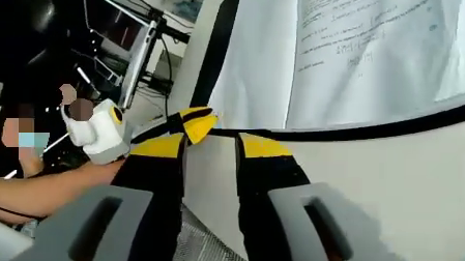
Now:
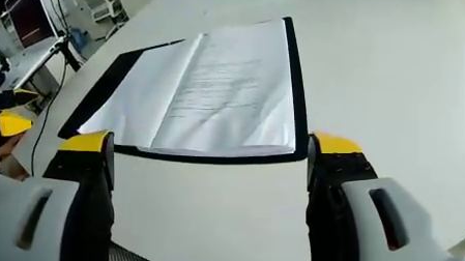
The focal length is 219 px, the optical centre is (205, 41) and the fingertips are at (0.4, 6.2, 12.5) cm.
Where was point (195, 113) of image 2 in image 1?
[337, 50]
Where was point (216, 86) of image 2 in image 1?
out of view
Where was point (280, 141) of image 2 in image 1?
out of view
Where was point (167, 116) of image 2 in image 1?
[297, 69]
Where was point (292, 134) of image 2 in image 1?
out of view
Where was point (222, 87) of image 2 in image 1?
out of view
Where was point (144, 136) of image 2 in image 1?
[274, 111]
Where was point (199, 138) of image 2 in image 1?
[356, 96]
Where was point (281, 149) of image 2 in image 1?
out of view
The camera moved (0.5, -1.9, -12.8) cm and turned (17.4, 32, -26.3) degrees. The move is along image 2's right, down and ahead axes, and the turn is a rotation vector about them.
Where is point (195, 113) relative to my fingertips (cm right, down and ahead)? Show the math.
In image 1: (337, 50)
Lens distortion: significant, but it mostly cancels in the depth
Without the rotation = (337, 50) rotated by (-17.4, -32, 26.3) degrees = (178, 142)
Disparity in y = 142 - 113 = 29 px
Pixels from centre = 142 - 41 = 101 px
Depth = (focal length · move down - pixels from centre · move ahead) / disparity = (219 · (-1.9) - 101 · (-12.8)) / 29 = (-416.1 - (-1292.8)) / 29 = 876.7 / 29 = 30.2 cm
Right of the camera ≈ -1.5 cm
Down from the camera ≈ 10.3 cm
Offset = (right, down, depth) - fingertips = (-1.5, 10.3, 30.2) - (0.4, 6.2, 12.5) = (-1.9, 4.1, 17.7) cm
Between the fingers? no
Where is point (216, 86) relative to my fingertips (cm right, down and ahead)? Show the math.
In image 1: out of view, so can't triangulate
Estimated depth ≈ 33.1 cm
Right of the camera = (x - centre x) · depth / focal length = (216 - 205) · 33.1 / 219 = 1.7 cm
Down from the camera = (y - centre y) · depth / focal length = (86 - 41) · 33.1 / 219 = 6.8 cm
Offset = (right, down, depth) - fingertips = (1.7, 6.8, 33.1) - (0.4, 6.2, 12.5) = (1.3, 0.6, 20.6) cm
Between the fingers? no
